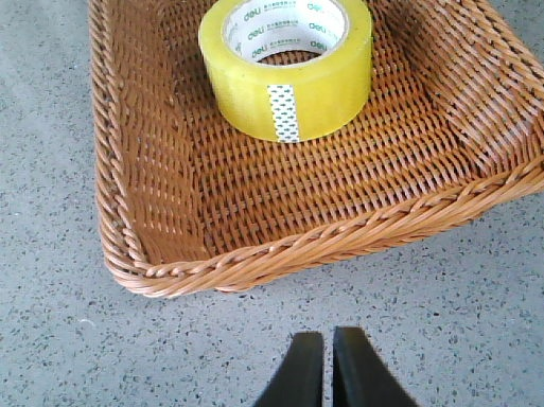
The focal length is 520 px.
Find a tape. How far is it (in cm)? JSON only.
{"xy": [302, 101], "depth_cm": 31.3}
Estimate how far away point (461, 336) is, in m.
0.274
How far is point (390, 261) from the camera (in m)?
0.301
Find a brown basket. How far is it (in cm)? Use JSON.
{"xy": [464, 129], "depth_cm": 32.9}
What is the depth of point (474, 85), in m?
0.323
